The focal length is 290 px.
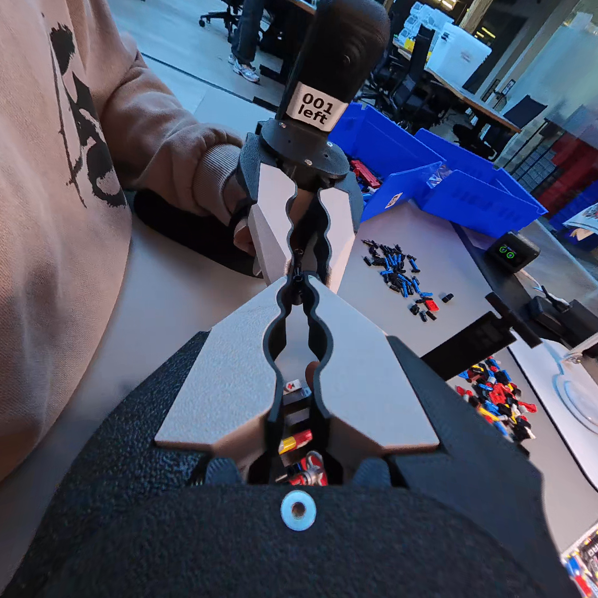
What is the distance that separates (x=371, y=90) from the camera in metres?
4.41

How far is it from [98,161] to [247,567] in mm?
278

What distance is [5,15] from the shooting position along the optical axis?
133mm

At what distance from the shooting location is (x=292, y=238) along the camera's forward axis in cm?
24.4

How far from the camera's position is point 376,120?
0.64m

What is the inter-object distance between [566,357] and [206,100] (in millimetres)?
768

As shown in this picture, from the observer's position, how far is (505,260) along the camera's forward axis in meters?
0.62

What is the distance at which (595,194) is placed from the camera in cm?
383.1

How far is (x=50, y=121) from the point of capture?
0.541ft

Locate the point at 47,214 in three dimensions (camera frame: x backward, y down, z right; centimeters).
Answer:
(-16.1, -4.6, -13.7)

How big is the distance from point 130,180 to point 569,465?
0.58m

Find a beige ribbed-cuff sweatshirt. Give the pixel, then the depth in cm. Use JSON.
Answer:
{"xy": [7, 182], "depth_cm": 12.7}

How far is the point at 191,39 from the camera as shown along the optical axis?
314.5 centimetres

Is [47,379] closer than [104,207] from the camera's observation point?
Yes

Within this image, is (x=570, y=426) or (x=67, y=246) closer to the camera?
(x=67, y=246)

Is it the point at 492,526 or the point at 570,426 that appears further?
the point at 570,426

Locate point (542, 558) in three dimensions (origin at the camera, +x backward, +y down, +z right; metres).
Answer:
(-0.047, 0.042, 0.040)

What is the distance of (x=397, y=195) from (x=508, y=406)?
37.6 cm
